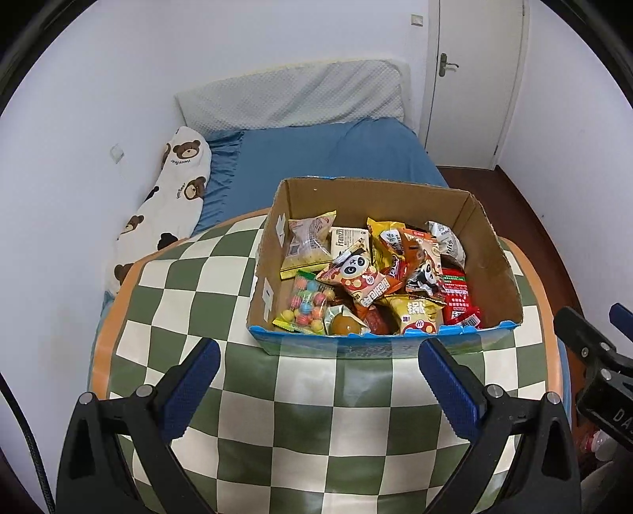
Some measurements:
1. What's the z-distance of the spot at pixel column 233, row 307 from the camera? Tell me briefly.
Approximately 34.6 centimeters.
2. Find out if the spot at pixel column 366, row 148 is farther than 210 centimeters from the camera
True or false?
False
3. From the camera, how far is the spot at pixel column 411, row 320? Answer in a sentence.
It's 28.4 centimeters away.
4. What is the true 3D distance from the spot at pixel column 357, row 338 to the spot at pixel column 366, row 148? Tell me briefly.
About 117.2 centimeters apart.
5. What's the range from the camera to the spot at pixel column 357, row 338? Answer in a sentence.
The spot at pixel column 357, row 338 sits about 22.7 centimeters away.
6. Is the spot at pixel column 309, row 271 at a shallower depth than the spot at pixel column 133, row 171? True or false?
True
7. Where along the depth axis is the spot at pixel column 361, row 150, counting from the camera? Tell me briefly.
Close to 114.0 centimeters.
